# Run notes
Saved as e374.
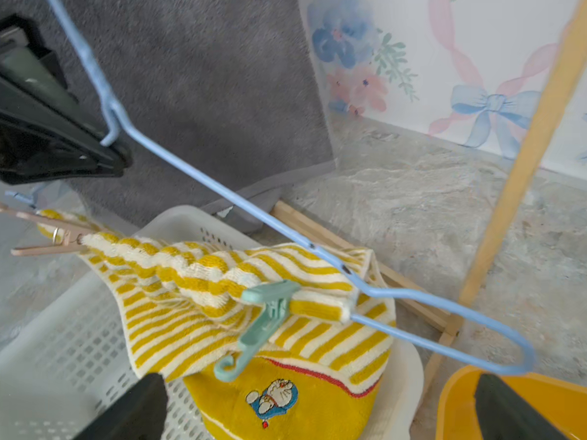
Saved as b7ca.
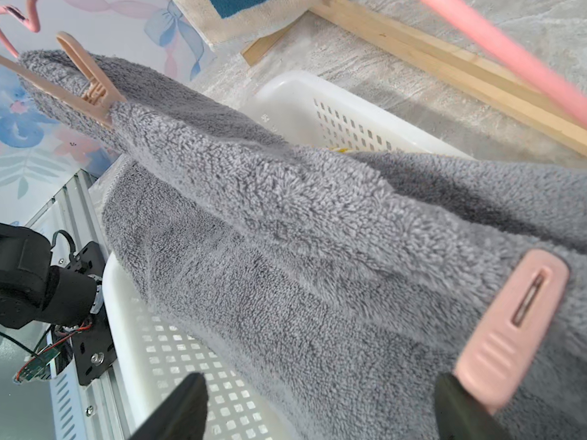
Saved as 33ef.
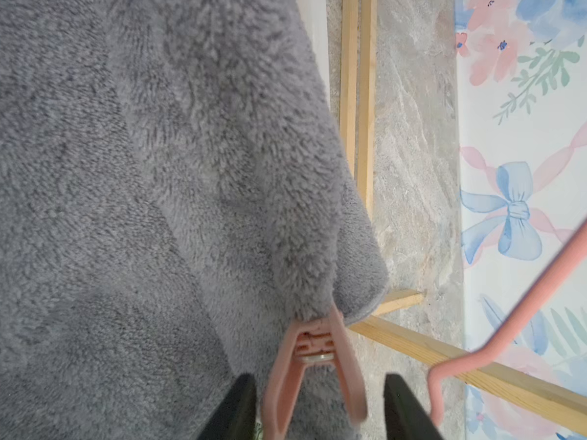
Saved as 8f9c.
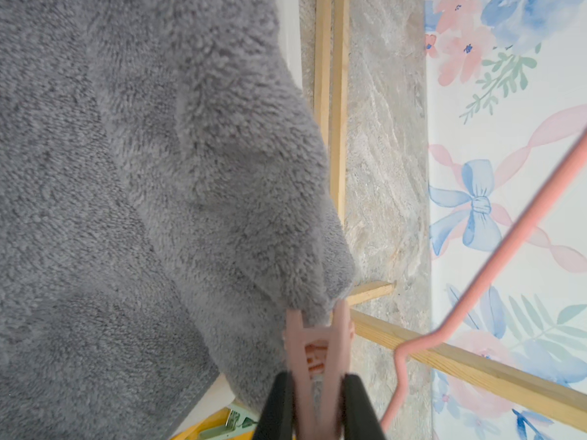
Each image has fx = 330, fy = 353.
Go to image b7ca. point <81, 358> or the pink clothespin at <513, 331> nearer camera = pink clothespin at <513, 331>
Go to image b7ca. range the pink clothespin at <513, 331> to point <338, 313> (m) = 0.108
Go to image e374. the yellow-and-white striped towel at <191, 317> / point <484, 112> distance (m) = 0.546
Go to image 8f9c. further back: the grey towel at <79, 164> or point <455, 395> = point <455, 395>
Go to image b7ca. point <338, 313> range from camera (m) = 0.180
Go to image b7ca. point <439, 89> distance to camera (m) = 0.350
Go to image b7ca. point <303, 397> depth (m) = 0.181
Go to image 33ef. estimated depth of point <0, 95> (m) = 0.115
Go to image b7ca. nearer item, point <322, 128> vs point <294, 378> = point <294, 378>
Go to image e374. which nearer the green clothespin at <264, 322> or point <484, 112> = green clothespin at <264, 322>
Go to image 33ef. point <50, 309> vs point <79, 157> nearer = point <79, 157>
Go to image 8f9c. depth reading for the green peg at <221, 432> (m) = 0.311
